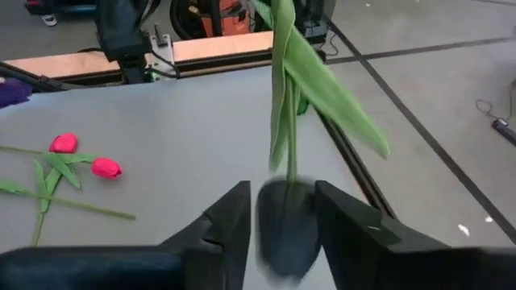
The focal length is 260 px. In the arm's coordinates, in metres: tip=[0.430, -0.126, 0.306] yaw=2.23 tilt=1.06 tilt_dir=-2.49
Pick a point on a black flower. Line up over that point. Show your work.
Black flower: at (284, 225)
Where the gripper would land: (278, 219)
Offset right in the image ≈ 0.003 m
Offset up in the image ≈ -0.003 m
Image right, in the arm's axes = (cos(yaw), sin(yaw)) = (cos(2.23), sin(2.23)) = (-0.612, 0.790)
Image up, in the arm's axes = (-sin(yaw), cos(yaw)) = (-0.790, -0.612)
Move = offset right * image right + offset up * image up = 0.003 * (-0.612, 0.790) + (-0.003) * (-0.790, -0.612) = (0.001, 0.004) m
New position = tip + move = (0.430, -0.126) + (0.001, 0.004) = (0.431, -0.122) m
Distance to move = sqrt(0.001^2 + 0.004^2) = 0.004 m
Lined up before moving (within 0.02 m)? 0.004 < 0.02, so yes
